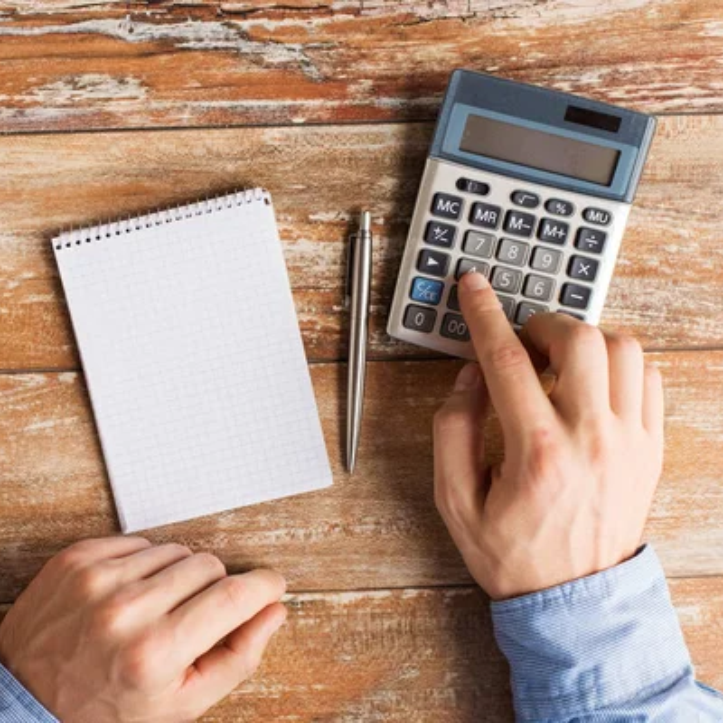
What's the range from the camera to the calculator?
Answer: about 72.8 cm
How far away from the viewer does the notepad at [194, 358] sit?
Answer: about 74.9 cm
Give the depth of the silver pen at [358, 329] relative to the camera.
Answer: about 74.1 cm
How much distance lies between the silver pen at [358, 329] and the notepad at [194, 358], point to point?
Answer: about 8.4 cm
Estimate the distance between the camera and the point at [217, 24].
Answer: about 74.4 cm
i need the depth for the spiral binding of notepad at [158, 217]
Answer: about 74.4 cm
